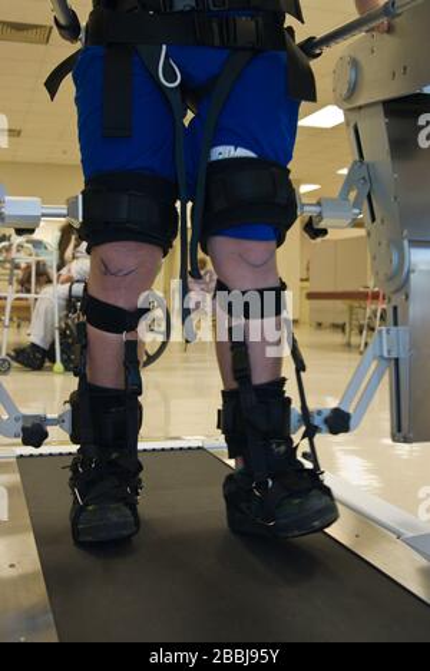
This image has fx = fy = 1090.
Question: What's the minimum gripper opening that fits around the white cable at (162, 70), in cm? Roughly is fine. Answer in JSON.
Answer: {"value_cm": 4}

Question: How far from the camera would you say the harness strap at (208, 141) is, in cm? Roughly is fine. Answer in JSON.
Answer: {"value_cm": 193}

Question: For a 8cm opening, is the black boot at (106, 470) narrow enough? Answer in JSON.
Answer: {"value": false}

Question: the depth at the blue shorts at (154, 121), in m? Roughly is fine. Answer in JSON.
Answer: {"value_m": 1.96}

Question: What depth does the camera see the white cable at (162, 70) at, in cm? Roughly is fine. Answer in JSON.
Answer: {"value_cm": 194}

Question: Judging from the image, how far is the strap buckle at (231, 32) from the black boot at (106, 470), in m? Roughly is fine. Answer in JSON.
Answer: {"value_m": 0.82}

